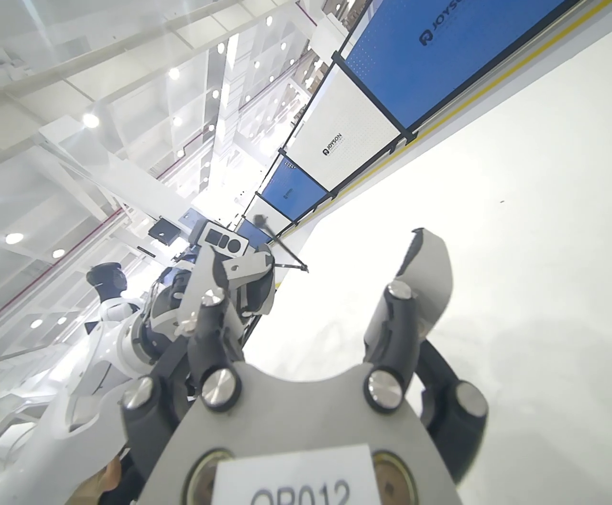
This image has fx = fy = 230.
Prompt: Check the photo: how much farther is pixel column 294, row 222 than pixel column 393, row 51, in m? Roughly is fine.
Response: By about 2.4 m.

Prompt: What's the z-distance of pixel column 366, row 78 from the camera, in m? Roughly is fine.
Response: 2.0 m.

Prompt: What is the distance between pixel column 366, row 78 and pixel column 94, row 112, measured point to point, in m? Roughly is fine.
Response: It comes to 5.4 m.

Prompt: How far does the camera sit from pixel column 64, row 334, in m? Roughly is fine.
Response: 5.6 m, roughly.

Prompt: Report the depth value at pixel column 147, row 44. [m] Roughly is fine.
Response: It's roughly 4.5 m from the lens.

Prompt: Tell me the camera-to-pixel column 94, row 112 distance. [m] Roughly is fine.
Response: It's about 4.2 m away.

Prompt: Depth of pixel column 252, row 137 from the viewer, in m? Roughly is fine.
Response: Roughly 6.4 m.

